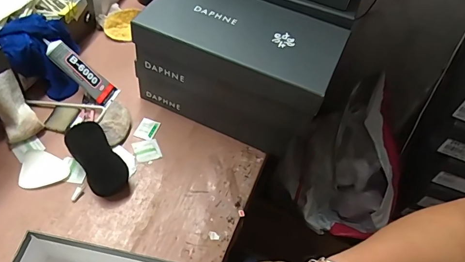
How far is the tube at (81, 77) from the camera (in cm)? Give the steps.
Endpoints: (44, 41), (112, 100)
Physical size: about 16.8 cm
Size in pixels = sqrt((112 - 44)^2 + (100 - 41)^2) = 90 px
Focal length: about 370 px
Distance from the camera = focal length * physical size / size in pixels = 370 * 16.8 / 90 = 69.1 cm
